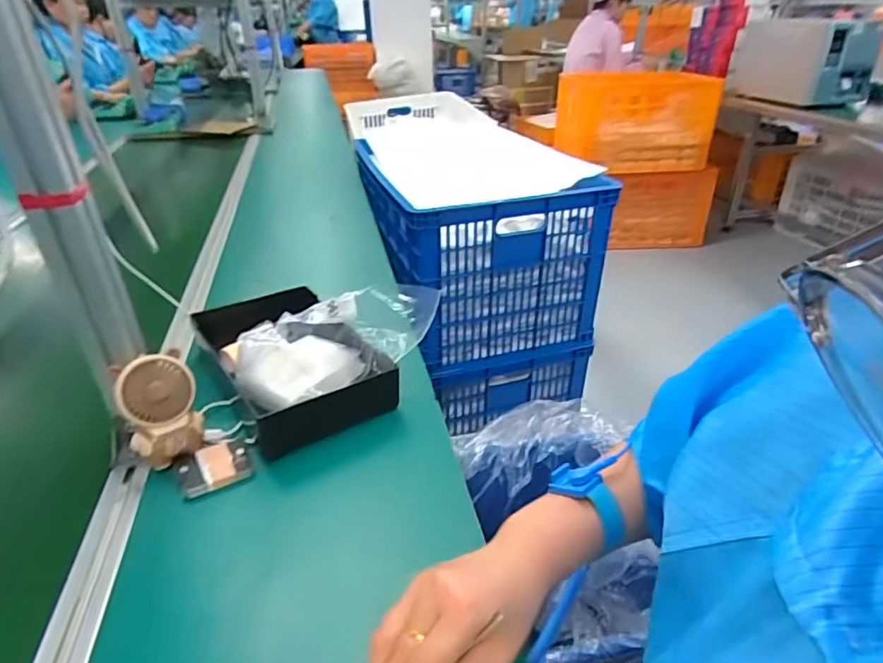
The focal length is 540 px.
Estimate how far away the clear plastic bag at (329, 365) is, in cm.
62.4
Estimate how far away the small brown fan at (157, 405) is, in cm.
53.4
